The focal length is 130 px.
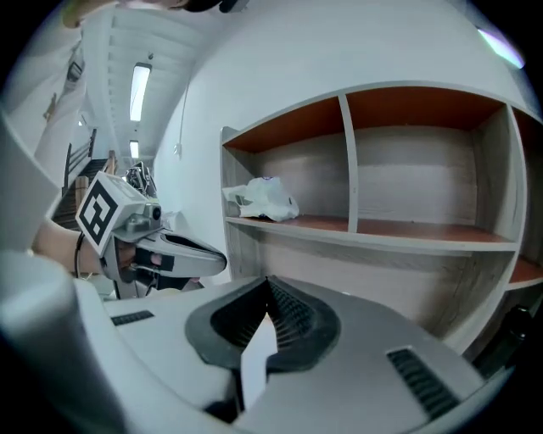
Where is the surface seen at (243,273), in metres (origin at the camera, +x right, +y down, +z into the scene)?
(-0.087, 0.201, 0.410)

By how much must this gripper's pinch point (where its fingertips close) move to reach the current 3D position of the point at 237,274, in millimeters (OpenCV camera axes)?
(-98, 141, 282)

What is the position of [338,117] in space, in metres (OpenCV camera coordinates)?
(0.131, -0.186, 0.193)

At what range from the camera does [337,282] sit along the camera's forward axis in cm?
29.9

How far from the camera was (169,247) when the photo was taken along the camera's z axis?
0.395ft

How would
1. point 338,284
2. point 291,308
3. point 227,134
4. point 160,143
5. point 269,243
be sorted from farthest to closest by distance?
point 160,143 > point 269,243 > point 227,134 > point 338,284 > point 291,308

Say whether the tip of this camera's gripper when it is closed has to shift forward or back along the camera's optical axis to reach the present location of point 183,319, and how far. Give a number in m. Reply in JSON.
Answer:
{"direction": "back", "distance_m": 0.067}

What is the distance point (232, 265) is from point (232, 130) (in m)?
0.416

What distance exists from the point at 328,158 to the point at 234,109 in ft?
1.649

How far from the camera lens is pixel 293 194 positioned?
35.4cm

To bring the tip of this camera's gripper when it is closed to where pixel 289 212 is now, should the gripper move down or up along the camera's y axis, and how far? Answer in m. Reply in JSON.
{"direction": "up", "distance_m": 0.058}

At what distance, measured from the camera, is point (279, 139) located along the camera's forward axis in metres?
0.312

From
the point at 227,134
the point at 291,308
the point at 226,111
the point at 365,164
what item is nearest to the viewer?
the point at 291,308

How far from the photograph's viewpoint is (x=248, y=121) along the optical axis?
43.8 cm

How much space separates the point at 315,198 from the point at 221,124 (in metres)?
0.610

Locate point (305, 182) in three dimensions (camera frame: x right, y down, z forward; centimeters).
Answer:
(9.5, -8.5, 32.9)

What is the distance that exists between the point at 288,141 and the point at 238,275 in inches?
17.09

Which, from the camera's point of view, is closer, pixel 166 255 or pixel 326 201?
pixel 166 255

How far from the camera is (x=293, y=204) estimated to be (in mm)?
285

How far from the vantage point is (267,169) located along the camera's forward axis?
40.0cm

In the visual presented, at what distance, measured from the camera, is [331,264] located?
30.6 cm

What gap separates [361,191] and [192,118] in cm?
125.7

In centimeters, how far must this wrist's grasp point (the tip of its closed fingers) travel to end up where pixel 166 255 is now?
10.1

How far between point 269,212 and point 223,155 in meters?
0.222

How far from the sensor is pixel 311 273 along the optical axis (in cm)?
34.4

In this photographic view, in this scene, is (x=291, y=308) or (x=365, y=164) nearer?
(x=291, y=308)
